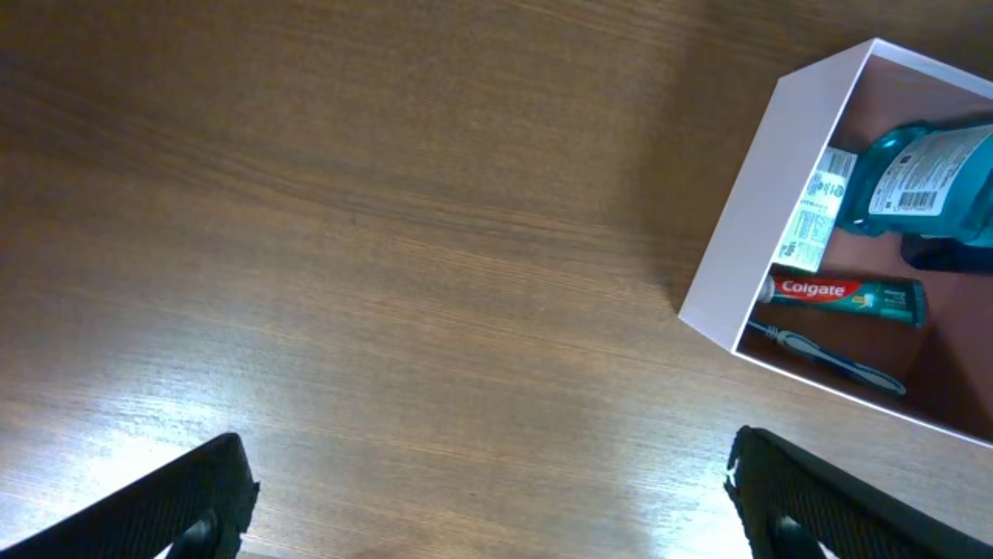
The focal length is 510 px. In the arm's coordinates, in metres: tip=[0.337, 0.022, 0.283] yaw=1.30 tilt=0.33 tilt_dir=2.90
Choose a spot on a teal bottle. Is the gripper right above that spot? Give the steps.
Teal bottle: pixel (919, 193)
Going straight down, the gripper lands at: (500, 275)
Error right in the picture ≈ 0.250 m
Error up in the picture ≈ 0.062 m
Picture right, in the arm's axes = (cos(yaw), sin(yaw)) = (cos(1.30), sin(1.30)) = (0.267, 0.964)
Picture up, in the arm's axes = (-sin(yaw), cos(yaw)) = (-0.964, 0.267)
Move = error right · picture right + error up · picture up = 0.250 · (0.267, 0.964) + 0.062 · (-0.964, 0.267) = (0.007, 0.258) m
New position = tip + move = (0.337, 0.022) + (0.007, 0.258) = (0.344, 0.280) m
Distance to move = √(0.007² + 0.258²) = 0.258 m
Lined up (within 0.02 m)? 0.258 ≥ 0.02, so no
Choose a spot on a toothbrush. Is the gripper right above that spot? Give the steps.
Toothbrush: pixel (792, 340)
Going straight down, the gripper lands at: (500, 275)
Error right in the picture ≈ 0.225 m
Error up in the picture ≈ -0.047 m
Picture right, in the arm's axes = (cos(yaw), sin(yaw)) = (cos(1.30), sin(1.30)) = (0.267, 0.964)
Picture up, in the arm's axes = (-sin(yaw), cos(yaw)) = (-0.964, 0.267)
Move = error right · picture right + error up · picture up = 0.225 · (0.267, 0.964) + (-0.047) · (-0.964, 0.267) = (0.105, 0.204) m
New position = tip + move = (0.337, 0.022) + (0.105, 0.204) = (0.442, 0.226) m
Distance to move = √(0.105² + 0.204²) = 0.229 m
Lined up (within 0.02 m)? 0.229 ≥ 0.02, so no
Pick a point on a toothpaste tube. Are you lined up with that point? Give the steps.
Toothpaste tube: pixel (888, 300)
Going straight down, the gripper lands at: (500, 275)
Error right in the picture ≈ 0.292 m
Error up in the picture ≈ -0.014 m
Picture right, in the arm's axes = (cos(yaw), sin(yaw)) = (cos(1.30), sin(1.30)) = (0.267, 0.964)
Picture up, in the arm's axes = (-sin(yaw), cos(yaw)) = (-0.964, 0.267)
Move = error right · picture right + error up · picture up = 0.292 · (0.267, 0.964) + (-0.014) · (-0.964, 0.267) = (0.091, 0.278) m
New position = tip + move = (0.337, 0.022) + (0.091, 0.278) = (0.428, 0.300) m
Distance to move = √(0.091² + 0.278²) = 0.293 m
Lined up (within 0.02 m)? 0.293 ≥ 0.02, so no
